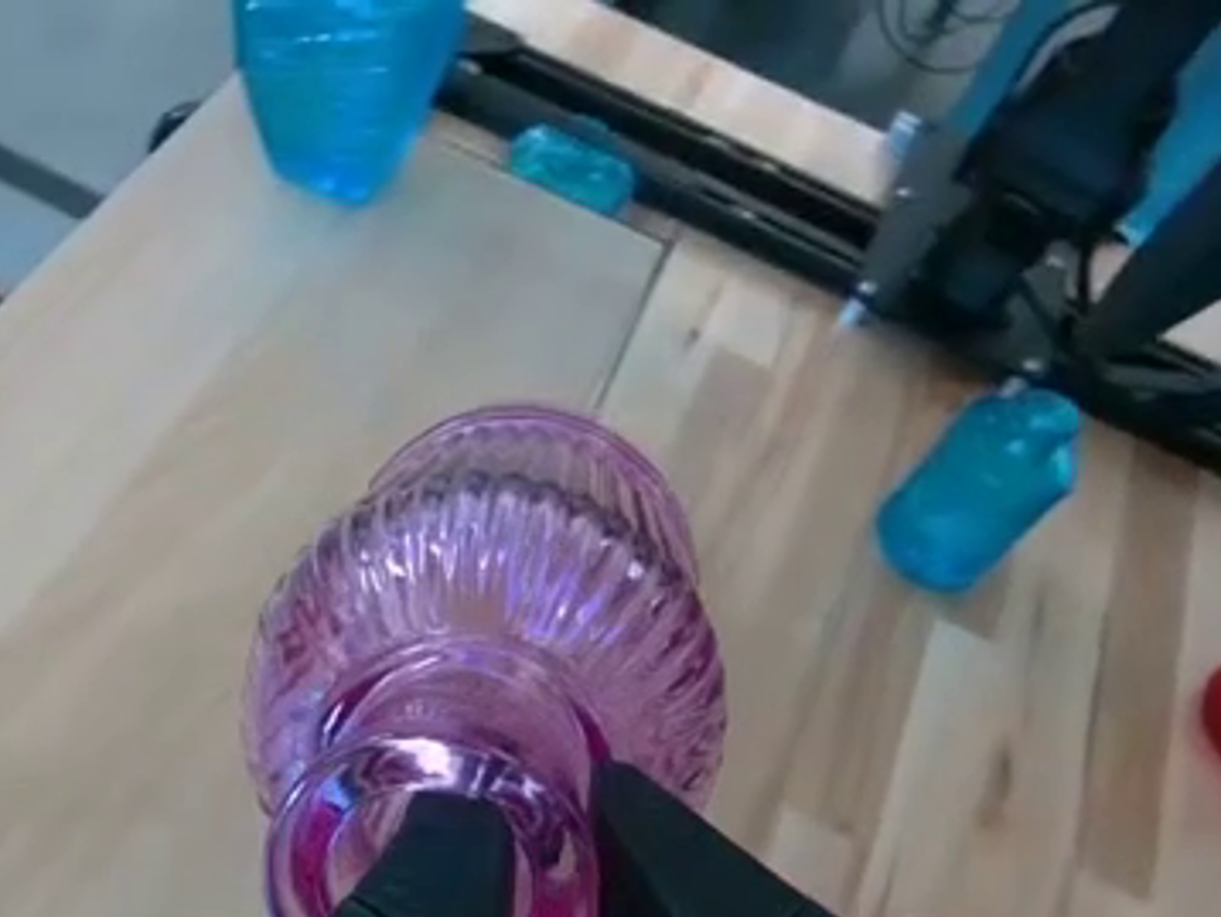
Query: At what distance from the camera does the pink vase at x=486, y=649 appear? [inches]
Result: Around 4.7 in.
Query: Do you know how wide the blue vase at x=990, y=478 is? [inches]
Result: Around 2.4 in.
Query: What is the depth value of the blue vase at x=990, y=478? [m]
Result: Around 0.531 m.
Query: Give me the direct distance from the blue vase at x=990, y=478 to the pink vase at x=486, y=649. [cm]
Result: Around 49.0 cm.
